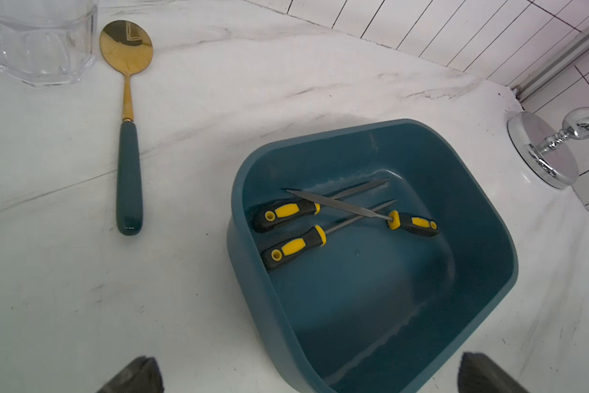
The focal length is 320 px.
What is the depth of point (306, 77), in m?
0.38
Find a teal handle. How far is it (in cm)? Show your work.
Pixel: (128, 158)
Edges: (129, 121), (129, 235)
Span in the image = 235 - 121 = 114 px
True span ≈ 8.4 cm
Distance from the camera = focal length · true span / span in the image = 320 · 8.4 / 114 = 23.6 cm
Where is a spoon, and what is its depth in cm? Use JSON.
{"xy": [124, 42], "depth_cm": 26.6}
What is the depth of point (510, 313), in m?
0.34
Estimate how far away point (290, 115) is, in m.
0.34
